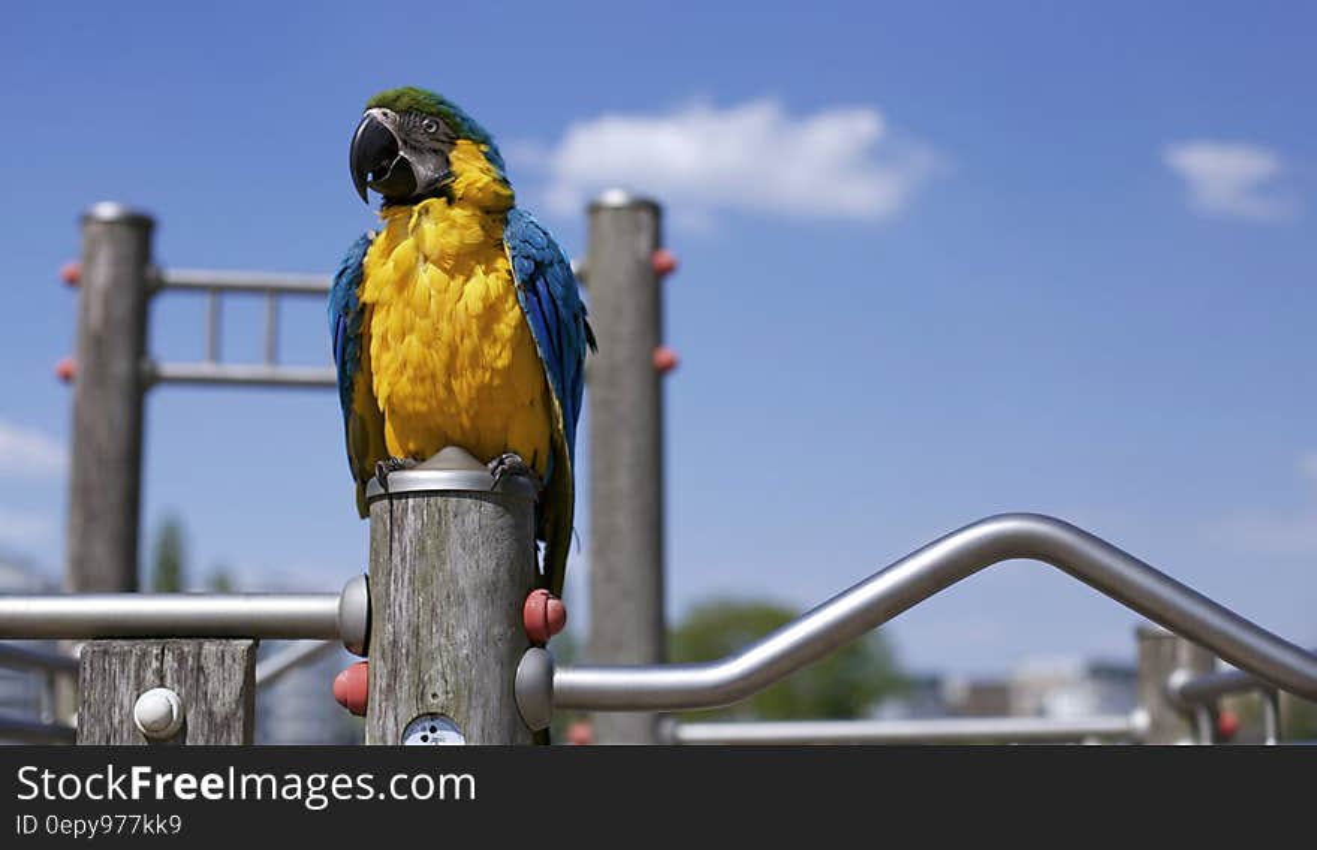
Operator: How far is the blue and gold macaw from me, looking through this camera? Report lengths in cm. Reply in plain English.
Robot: The depth is 173 centimetres.
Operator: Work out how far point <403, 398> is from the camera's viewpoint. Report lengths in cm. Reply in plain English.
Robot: The depth is 173 centimetres.
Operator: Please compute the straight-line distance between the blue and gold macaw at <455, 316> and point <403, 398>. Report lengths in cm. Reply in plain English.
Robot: ~8 centimetres
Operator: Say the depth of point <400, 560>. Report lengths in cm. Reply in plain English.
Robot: It's roughly 143 centimetres from the lens.
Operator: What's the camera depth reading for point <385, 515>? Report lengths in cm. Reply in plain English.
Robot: 144 centimetres from the camera.
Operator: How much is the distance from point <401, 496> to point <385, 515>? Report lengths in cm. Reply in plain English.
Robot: Roughly 2 centimetres.
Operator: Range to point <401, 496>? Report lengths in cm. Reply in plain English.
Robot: About 144 centimetres.
